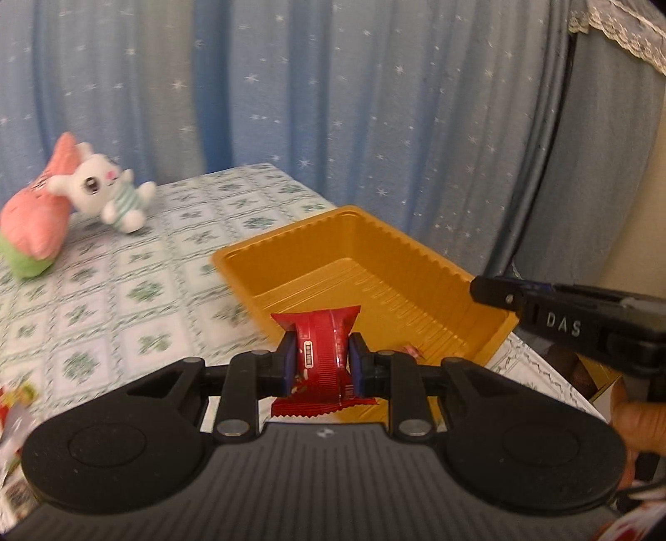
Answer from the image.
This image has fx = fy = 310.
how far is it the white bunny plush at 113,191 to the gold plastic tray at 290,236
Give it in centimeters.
~31.4 cm
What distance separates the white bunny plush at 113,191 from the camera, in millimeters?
I'd say 407 mm.
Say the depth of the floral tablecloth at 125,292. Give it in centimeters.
The floral tablecloth at 125,292 sits about 34.1 cm away.
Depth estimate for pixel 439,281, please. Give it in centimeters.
Looks like 32.9 cm.
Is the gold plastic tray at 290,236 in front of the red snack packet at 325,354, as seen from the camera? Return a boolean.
false
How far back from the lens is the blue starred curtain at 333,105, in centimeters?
73.7 cm, roughly.
